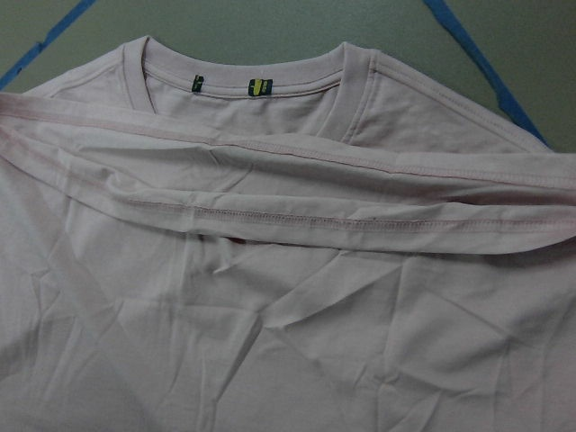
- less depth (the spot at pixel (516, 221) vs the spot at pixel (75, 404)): spot at pixel (516, 221)
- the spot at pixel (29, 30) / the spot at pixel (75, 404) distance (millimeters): 318
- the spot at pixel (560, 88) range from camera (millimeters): 244
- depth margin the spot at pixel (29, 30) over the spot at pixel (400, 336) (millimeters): 93
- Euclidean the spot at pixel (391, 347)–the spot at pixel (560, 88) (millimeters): 187
